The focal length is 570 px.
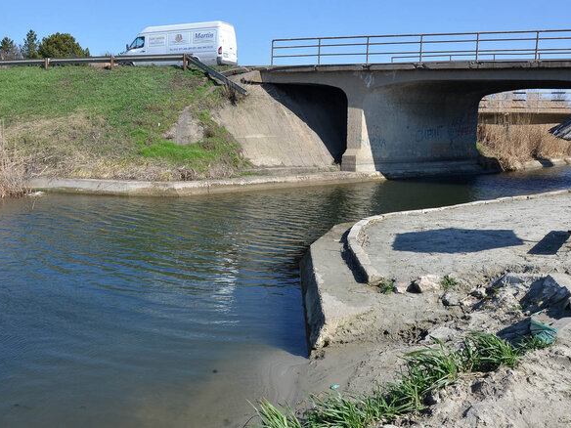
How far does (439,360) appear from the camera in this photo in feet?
16.2

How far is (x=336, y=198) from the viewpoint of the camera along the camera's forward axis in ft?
66.7

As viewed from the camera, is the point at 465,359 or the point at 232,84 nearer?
the point at 465,359

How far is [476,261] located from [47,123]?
71.4 feet

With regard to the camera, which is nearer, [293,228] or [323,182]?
[293,228]

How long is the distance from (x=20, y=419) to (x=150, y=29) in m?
33.4

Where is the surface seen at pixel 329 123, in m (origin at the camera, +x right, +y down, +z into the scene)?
(2.38, -4.85, 30.66)

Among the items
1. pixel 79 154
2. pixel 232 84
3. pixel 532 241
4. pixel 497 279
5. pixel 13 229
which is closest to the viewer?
pixel 497 279

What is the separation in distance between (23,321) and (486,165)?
2913 centimetres

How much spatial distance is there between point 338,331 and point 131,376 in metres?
2.45

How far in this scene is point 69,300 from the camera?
874cm

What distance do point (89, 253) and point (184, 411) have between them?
276 inches

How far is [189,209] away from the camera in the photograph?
1731 cm

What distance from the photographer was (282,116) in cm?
2802

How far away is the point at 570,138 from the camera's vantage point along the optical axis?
380 inches

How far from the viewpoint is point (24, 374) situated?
6211 millimetres

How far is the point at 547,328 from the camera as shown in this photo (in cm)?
531

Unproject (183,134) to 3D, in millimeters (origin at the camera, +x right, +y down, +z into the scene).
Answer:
(-4347, -3389, 24255)

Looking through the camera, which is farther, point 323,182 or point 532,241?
point 323,182

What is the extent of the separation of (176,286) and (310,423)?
5.47 metres

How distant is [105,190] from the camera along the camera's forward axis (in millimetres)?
19900

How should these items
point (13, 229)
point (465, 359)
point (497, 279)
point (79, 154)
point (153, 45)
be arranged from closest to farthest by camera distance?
point (465, 359), point (497, 279), point (13, 229), point (79, 154), point (153, 45)

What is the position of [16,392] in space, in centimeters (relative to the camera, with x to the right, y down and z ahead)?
(-276, 183, 583)
